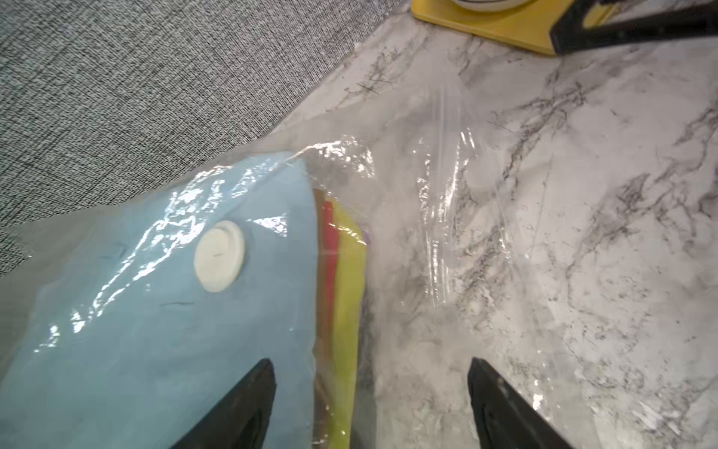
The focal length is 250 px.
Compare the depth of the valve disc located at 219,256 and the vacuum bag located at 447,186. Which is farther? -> The vacuum bag
